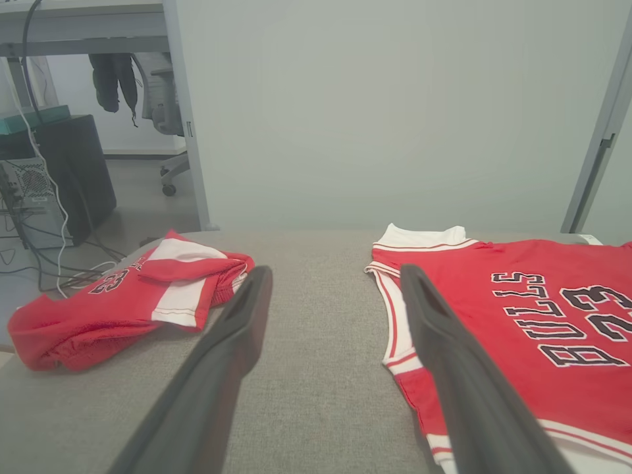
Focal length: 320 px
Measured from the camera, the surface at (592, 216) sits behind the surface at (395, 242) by 324 mm.
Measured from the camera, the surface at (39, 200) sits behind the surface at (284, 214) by 376 mm.
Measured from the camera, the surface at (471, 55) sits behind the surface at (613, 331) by 406 mm.
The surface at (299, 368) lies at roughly 275 mm from the camera.
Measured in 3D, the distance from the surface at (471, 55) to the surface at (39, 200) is 1520 mm.
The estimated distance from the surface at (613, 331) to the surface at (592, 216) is 712 mm.
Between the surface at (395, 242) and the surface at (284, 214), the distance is 460 mm.
